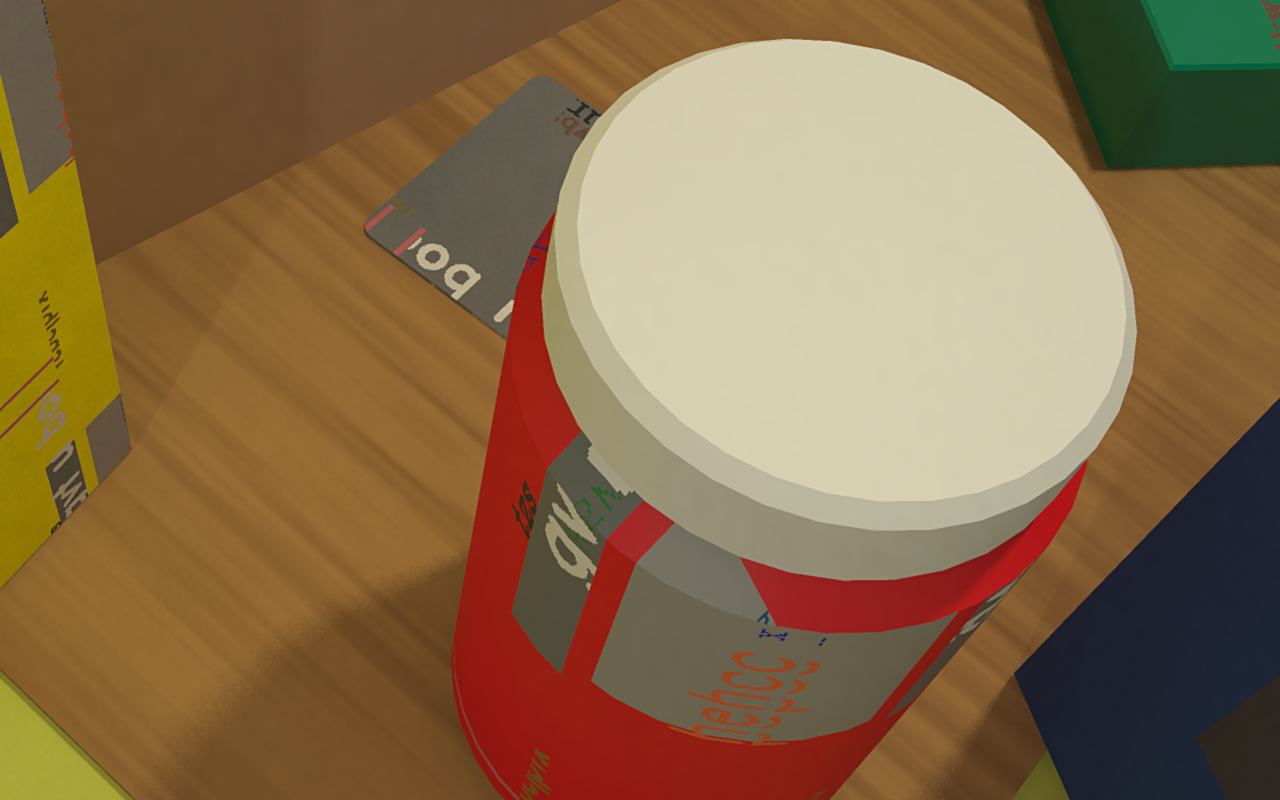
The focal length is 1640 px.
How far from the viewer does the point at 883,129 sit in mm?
175

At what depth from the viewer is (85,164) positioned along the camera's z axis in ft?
0.871

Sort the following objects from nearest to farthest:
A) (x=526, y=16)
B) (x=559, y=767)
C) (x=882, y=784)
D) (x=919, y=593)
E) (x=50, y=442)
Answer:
(x=919, y=593) < (x=559, y=767) < (x=50, y=442) < (x=882, y=784) < (x=526, y=16)

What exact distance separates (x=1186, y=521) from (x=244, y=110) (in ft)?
0.554

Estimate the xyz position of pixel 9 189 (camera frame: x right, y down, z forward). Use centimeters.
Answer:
(-7.6, -2.5, 19.7)

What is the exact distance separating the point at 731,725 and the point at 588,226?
63 millimetres

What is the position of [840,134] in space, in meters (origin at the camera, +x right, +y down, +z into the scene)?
(0.021, -0.028, 0.173)

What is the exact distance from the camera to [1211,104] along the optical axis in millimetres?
326

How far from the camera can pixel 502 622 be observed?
206 millimetres

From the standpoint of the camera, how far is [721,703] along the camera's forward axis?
0.183m

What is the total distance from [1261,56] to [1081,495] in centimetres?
9.6

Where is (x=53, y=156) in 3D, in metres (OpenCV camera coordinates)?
(-0.072, -0.030, 0.202)

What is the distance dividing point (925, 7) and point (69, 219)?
0.680 feet

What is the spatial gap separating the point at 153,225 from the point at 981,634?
161 mm

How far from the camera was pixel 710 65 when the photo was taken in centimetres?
17.5

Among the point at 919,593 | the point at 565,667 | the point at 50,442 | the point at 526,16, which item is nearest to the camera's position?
the point at 919,593

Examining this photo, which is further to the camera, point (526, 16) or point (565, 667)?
point (526, 16)

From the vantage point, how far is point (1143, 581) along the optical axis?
0.768 feet

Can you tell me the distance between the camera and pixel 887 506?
0.496 ft

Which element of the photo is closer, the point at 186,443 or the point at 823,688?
the point at 823,688

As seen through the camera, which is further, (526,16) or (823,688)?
(526,16)

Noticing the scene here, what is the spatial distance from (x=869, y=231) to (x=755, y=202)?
0.012 m

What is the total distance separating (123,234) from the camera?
0.939ft
